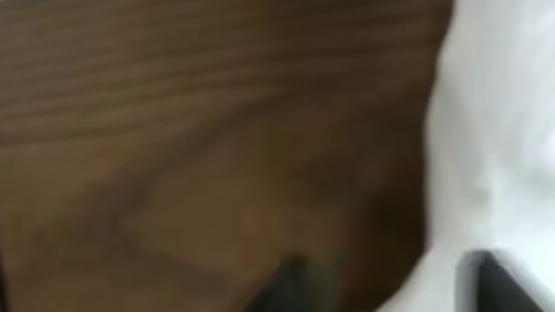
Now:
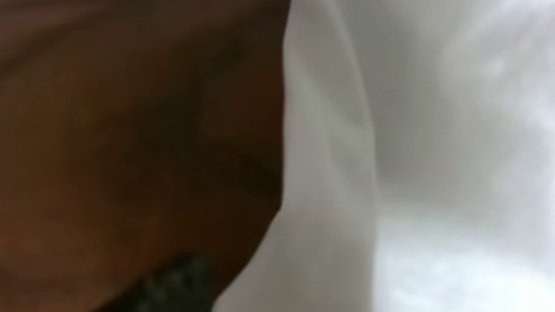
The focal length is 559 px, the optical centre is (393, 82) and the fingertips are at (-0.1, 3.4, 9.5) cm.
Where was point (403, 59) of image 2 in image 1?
[519, 143]
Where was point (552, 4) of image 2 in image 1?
out of view
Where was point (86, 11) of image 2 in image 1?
[277, 90]
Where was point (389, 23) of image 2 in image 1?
[509, 114]
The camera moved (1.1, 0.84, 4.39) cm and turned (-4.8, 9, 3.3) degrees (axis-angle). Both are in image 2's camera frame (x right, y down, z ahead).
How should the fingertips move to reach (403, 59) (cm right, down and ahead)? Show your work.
Match in image 1: (519, 143)
Lens distortion: small
Corrected for the turn = (519, 143) rotated by (4.8, -9, -3.3) degrees = (431, 90)
Shift in y = 90 - 59 = 31 px
Pixels from centre = 90 - 82 = 8 px
Depth = (focal length * move down - pixels from centre * move ahead) / shift = (559 * 0.84 - 8 * 4.39) / 31 = (469.56 - 35.12) / 31 = 434.44 / 31 = 14.0 cm
Right of the camera = (x - centre x) * depth / focal length = (403 - 393) * 14.0 / 559 = 0.3 cm
Down from the camera = (y - centre y) * depth / focal length = (59 - 82) * 14.0 / 559 = -0.6 cm
From the fingertips = (right, down, depth) - fingertips = (0.3, -0.6, 14.0) - (-0.1, 3.4, 9.5) = (0.4, -4.0, 4.5) cm
Between the fingers? no
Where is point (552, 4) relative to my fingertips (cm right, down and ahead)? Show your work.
Match in image 1: out of view, so can't triangulate
Estimated depth: about 13.6 cm
Right of the camera = (x - centre x) * depth / focal length = (552 - 393) * 13.6 / 559 = 3.9 cm
Down from the camera = (y - centre y) * depth / focal length = (4 - 82) * 13.6 / 559 = -1.9 cm
From the fingertips = (right, down, depth) - fingertips = (3.9, -1.9, 13.6) - (-0.1, 3.4, 9.5) = (4.0, -5.3, 4.1) cm
Between the fingers? no
